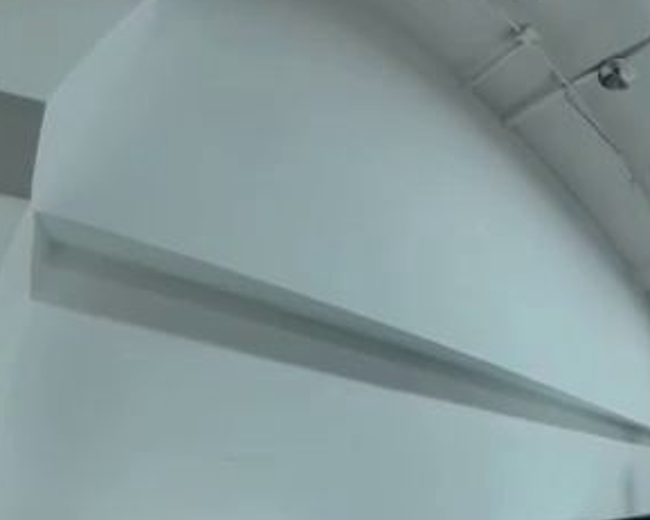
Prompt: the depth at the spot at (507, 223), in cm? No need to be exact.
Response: The depth is 154 cm.

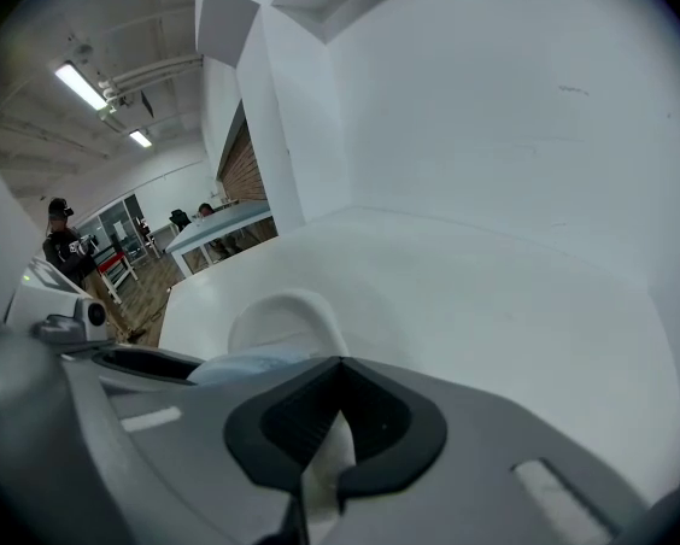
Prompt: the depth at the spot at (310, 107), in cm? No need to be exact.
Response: The depth is 40 cm.

